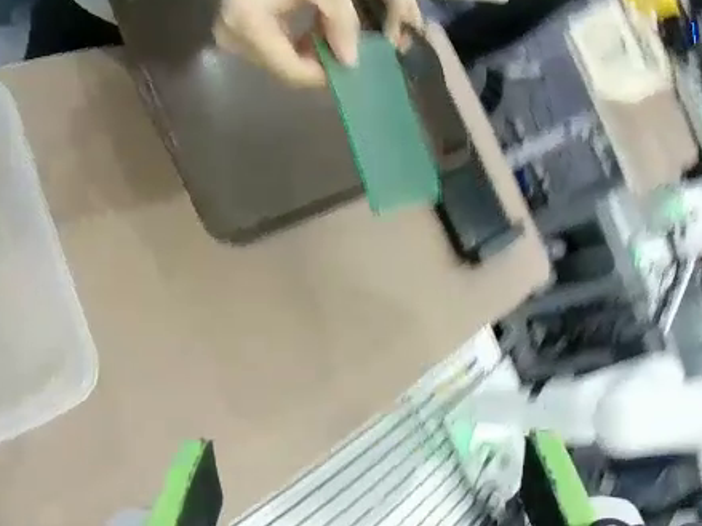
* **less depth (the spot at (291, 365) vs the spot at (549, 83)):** the spot at (291, 365)
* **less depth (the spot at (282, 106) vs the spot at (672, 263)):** the spot at (282, 106)
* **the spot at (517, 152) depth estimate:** 2.10 meters
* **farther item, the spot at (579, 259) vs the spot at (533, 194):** the spot at (533, 194)
